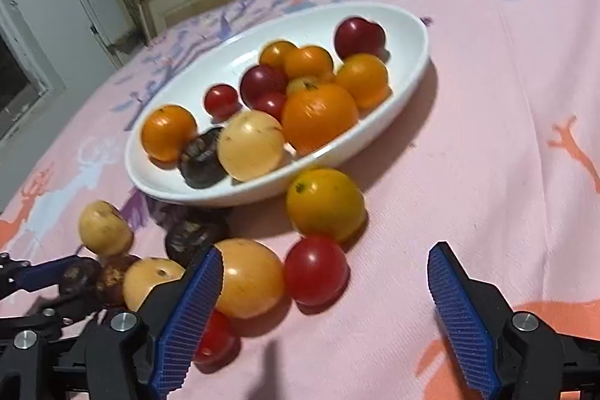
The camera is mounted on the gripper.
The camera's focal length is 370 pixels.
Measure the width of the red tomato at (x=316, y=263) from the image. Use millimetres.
28 mm.
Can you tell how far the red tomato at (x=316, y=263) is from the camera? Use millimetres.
151 mm.
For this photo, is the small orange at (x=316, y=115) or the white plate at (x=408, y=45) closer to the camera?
The small orange.
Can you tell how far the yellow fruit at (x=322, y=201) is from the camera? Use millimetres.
166 mm.
